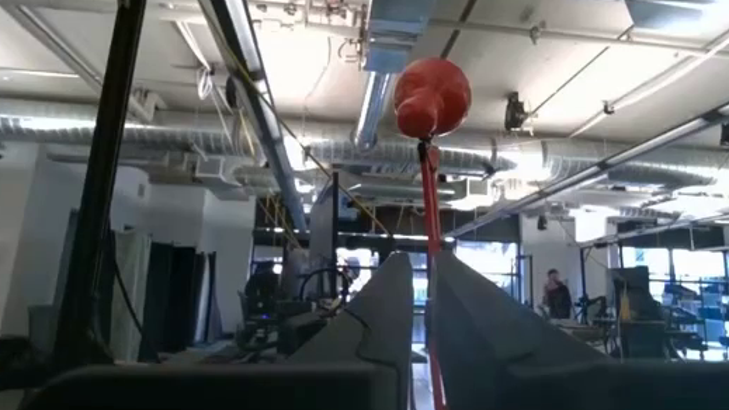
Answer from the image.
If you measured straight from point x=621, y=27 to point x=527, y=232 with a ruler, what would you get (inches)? About 110.3in
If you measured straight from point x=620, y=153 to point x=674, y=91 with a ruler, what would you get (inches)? About 27.7in
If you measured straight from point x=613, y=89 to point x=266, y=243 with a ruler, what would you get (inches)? About 153.6in
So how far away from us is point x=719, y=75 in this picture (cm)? About 307.3cm
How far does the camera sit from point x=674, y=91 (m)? About 3.331m
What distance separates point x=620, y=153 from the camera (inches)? About 153.3in
